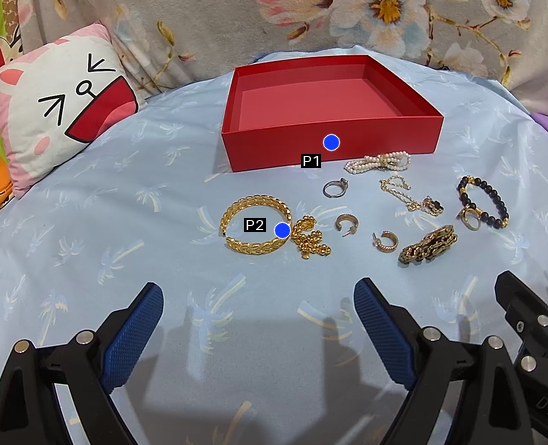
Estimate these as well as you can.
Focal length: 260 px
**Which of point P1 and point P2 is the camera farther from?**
point P1

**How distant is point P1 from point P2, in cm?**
10.9

